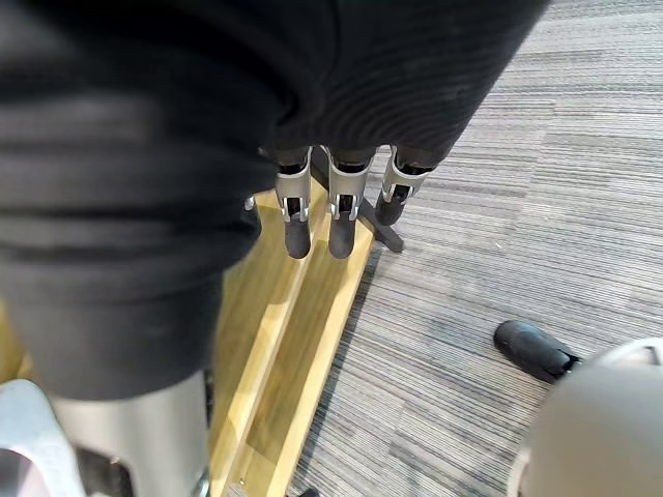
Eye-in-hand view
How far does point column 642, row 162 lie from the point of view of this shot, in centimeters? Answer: 46.0 centimeters
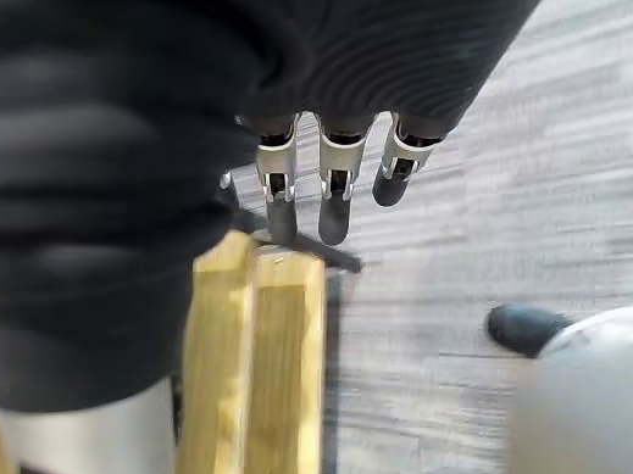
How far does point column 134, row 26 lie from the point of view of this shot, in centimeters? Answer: 3.7 centimeters
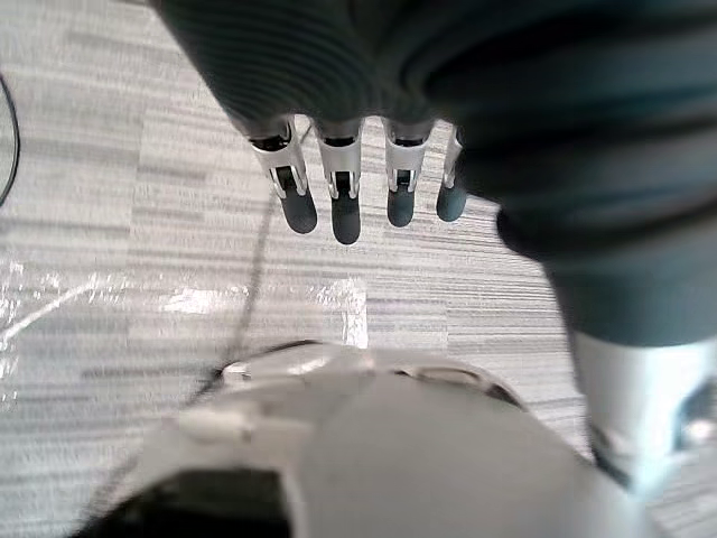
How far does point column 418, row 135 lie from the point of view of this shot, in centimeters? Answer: 10.7 centimeters
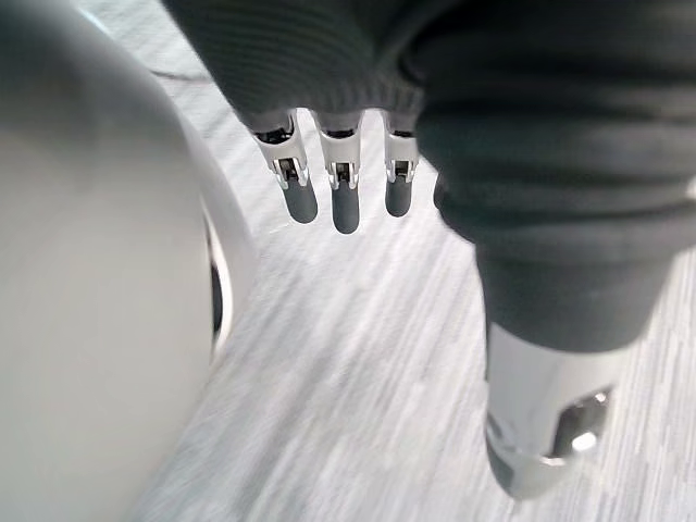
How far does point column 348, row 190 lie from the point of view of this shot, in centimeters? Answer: 17.3 centimeters
